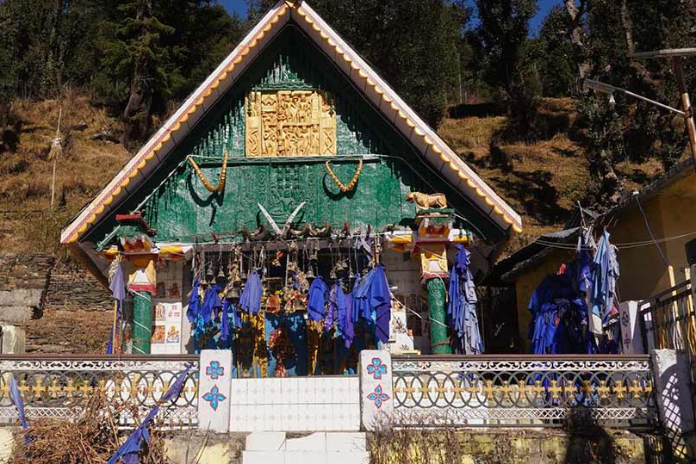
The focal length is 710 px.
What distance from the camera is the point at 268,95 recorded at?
13302 mm

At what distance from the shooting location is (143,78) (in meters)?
36.4

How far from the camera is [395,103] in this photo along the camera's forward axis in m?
12.7

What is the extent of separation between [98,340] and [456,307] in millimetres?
13363

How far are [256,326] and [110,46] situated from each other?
27.5 m

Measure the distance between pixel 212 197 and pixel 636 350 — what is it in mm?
7416

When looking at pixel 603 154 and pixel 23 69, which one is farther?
pixel 23 69

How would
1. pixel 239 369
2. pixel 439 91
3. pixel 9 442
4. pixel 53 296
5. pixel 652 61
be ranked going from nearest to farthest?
pixel 9 442, pixel 239 369, pixel 53 296, pixel 439 91, pixel 652 61

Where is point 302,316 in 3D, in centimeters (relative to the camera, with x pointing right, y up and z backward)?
(-82, -151, -1269)

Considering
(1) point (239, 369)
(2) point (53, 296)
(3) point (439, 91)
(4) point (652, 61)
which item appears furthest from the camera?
(4) point (652, 61)

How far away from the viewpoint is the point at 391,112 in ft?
41.9

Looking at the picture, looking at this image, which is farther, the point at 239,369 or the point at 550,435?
the point at 239,369

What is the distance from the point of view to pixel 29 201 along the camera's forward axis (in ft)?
111

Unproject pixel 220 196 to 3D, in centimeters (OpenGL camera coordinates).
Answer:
(-236, 65, -1286)

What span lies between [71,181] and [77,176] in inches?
21.6

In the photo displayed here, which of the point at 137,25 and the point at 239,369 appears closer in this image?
the point at 239,369

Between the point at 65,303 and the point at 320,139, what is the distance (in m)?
15.0

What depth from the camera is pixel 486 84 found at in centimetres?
5163

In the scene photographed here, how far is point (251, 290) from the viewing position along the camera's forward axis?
11729mm

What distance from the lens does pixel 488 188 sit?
12248mm

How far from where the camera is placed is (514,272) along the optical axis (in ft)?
67.6

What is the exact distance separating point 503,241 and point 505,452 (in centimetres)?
466

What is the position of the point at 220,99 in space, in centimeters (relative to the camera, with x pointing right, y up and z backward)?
(-240, 248, -1306)
